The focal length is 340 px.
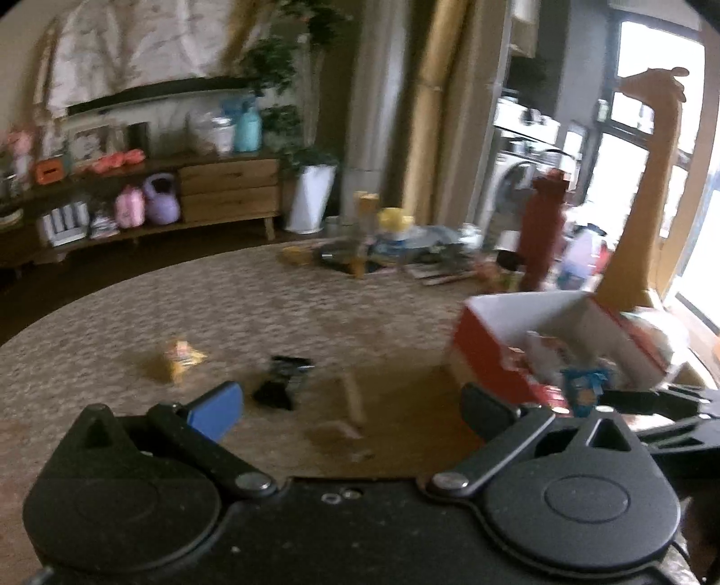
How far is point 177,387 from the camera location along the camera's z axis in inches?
14.21

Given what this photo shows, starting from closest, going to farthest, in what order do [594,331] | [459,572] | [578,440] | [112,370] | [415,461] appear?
1. [459,572]
2. [578,440]
3. [415,461]
4. [112,370]
5. [594,331]

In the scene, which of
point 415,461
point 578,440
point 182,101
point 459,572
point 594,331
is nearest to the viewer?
point 459,572

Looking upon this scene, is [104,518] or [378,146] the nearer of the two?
[104,518]

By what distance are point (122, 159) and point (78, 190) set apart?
300 mm

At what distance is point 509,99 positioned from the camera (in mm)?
1432

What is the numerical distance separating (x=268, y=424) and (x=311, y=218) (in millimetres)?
1589

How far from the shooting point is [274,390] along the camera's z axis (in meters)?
0.352

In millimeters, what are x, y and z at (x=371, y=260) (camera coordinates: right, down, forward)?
(35, -91, 652)

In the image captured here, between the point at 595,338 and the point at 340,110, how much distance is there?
169.6 cm

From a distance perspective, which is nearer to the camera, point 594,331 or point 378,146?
point 594,331

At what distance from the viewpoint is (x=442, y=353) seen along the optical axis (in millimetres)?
467

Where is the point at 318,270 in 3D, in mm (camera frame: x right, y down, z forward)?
(-66, -68, 615)

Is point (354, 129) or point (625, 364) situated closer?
point (625, 364)

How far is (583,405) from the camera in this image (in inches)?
13.20

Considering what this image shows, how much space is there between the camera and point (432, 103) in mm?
1439

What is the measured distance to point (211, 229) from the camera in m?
1.735

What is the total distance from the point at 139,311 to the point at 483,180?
1709 millimetres

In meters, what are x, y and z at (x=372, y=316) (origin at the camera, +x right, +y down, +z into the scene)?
(0.029, 0.015, 0.522)

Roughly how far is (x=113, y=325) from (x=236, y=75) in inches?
58.84

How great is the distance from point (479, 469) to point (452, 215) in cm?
178.9

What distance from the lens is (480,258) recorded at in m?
0.692

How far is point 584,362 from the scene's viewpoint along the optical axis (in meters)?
0.464
